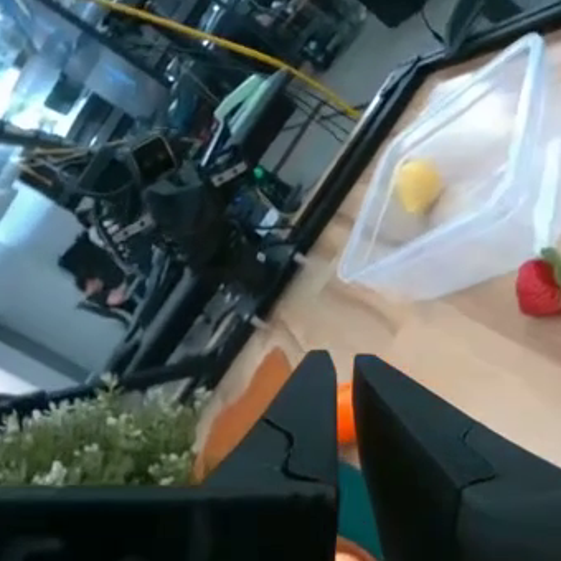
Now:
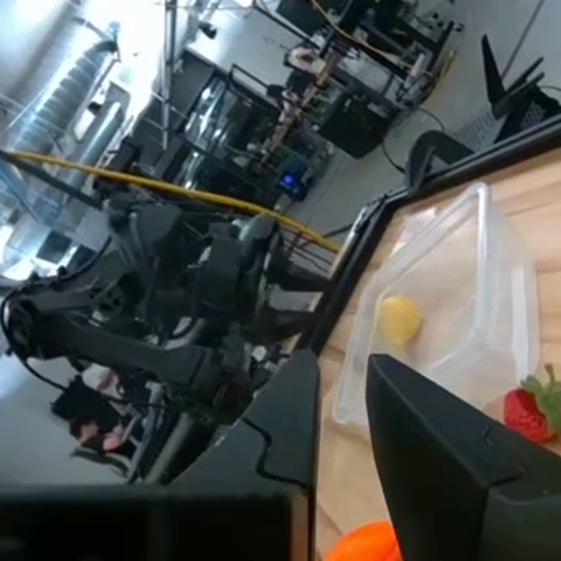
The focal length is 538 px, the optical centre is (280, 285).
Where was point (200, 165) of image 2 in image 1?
[220, 21]
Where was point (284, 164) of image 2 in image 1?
[310, 27]
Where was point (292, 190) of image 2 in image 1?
[316, 58]
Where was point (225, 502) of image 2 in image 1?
on the gripper
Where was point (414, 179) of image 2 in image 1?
[455, 38]
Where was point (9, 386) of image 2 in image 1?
[17, 236]
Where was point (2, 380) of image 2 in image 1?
[10, 229]
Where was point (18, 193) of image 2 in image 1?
[26, 31]
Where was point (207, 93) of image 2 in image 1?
out of view
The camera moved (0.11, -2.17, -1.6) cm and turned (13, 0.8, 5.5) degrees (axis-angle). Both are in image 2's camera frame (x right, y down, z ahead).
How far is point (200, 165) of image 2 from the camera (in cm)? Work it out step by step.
Match in image 1: (220, 21)
Lens distortion: small
Without the rotation = (220, 21) rotated by (-13, -0.8, -5.5) degrees = (200, 166)
Disparity in y = 166 − 165 = 1 px, too small to triangulate
Depth ≈ 452.6 cm
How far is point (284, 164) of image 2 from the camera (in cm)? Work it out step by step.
Match in image 1: (310, 27)
Lens distortion: small
Without the rotation = (310, 27) rotated by (-13, -0.8, -5.5) degrees = (283, 163)
Disparity in x = 283 − 284 = -1 px, too small to triangulate
Depth ≈ 471.1 cm
